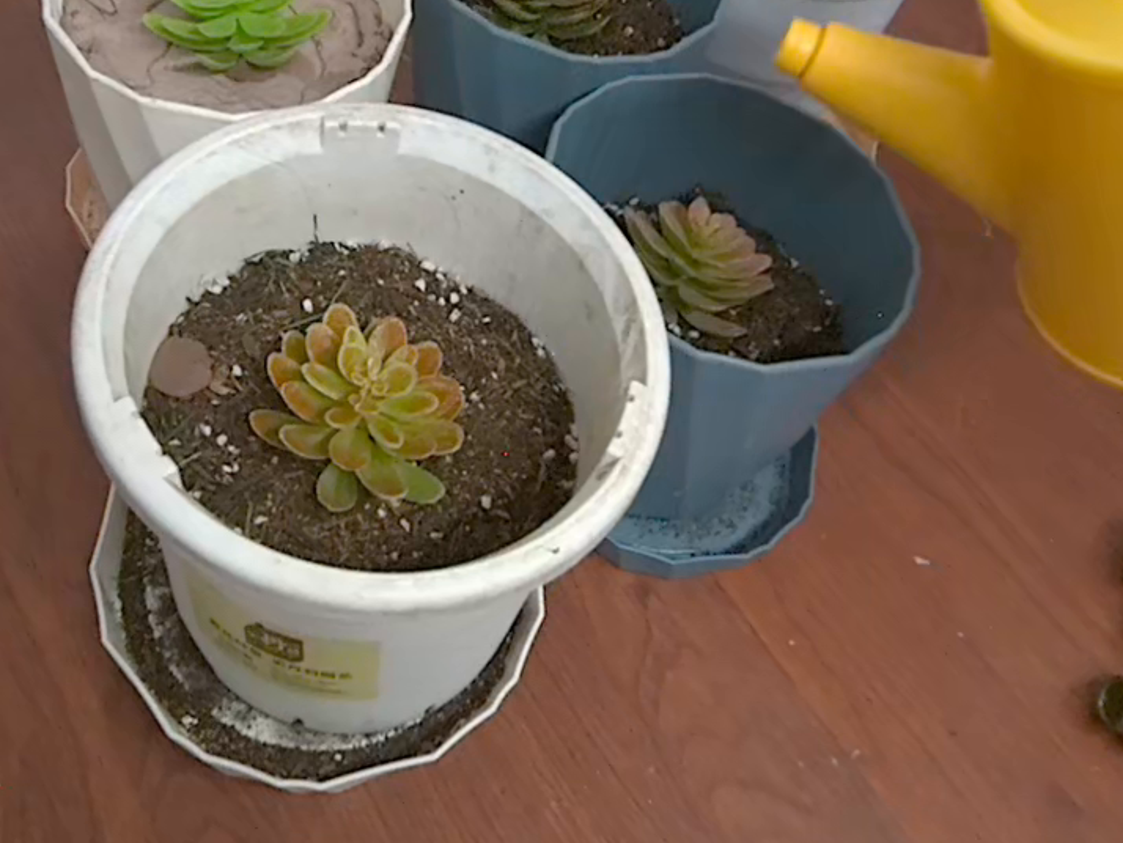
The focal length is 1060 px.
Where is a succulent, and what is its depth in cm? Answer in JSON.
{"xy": [370, 393], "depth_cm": 31.2}
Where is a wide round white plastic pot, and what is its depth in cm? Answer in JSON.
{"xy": [327, 656], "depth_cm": 30.0}
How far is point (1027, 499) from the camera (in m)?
0.473
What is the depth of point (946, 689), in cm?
41.4
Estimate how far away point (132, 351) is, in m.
0.304
